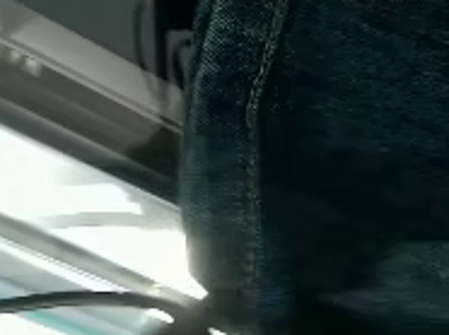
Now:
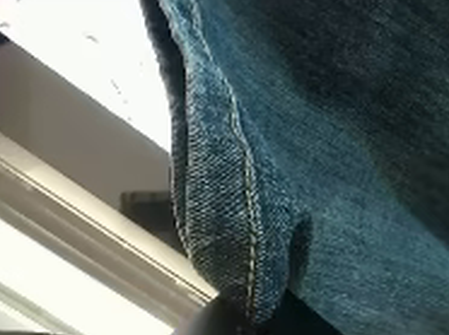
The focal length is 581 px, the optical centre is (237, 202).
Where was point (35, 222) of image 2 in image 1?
[47, 122]
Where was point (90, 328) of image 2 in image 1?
[161, 270]
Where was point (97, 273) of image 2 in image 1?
[159, 188]
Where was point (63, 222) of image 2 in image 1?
[93, 116]
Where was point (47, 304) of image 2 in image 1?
[90, 244]
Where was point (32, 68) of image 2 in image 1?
out of view
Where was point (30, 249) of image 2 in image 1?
[48, 165]
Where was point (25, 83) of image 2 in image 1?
out of view
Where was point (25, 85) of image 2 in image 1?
out of view
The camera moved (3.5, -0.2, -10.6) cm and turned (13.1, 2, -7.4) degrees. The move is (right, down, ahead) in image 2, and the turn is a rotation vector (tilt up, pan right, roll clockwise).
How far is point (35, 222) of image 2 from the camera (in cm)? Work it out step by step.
Same point in image 1: (47, 122)
Lens distortion: small
Without the rotation = (47, 122) rotated by (-13.1, -2, 7.4) degrees = (30, 230)
Shift in y = 230 - 222 = 8 px, too small to triangulate
Depth by eye ~ 27.9 cm
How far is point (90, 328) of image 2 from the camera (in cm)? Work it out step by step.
Same point in image 1: (161, 270)
Lens distortion: small
Without the rotation = (161, 270) rotated by (-13.1, -2, 7.4) degrees = (118, 399)
Shift in y = 399 - 328 = 71 px
Pixels from centre = 399 - 202 = 197 px
Depth = (focal length * move down - pixels from centre * move ahead) / shift = (581 * (-0.2) - 197 * (-10.6)) / 71 = (-116.2 - (-2088.2)) / 71 = 1972 / 71 = 27.8 cm
